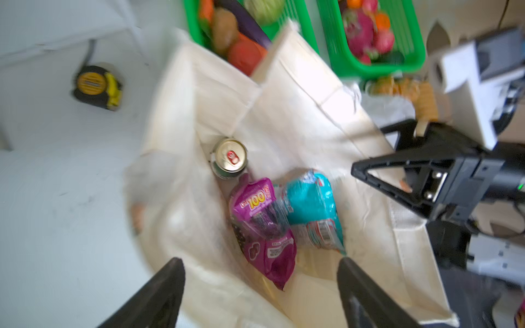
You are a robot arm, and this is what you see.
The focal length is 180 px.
Query: Should someone who says the teal packet at column 312, row 210 appears left of the gripper in the wrist camera view be corrected?
A: yes B: no
Result: A
Query: If you read the photo like a line of English text, does the tape measure at column 96, row 86 come before or after the middle?
A: after B: before
Result: B
Query: Should a hand pushing the green can at column 230, row 154 toward the gripper rest on its left side, camera's view?
A: no B: yes
Result: B
Query: For a vector drawn from the teal packet at column 312, row 210 to the tape measure at column 96, row 86 in image coordinates, does its horizontal component point right or left?
A: right B: left
Result: B
Query: When listing objects in order starting from the image's left edge, does the green can at column 230, row 154 come before or after the gripper?
A: after B: before
Result: B
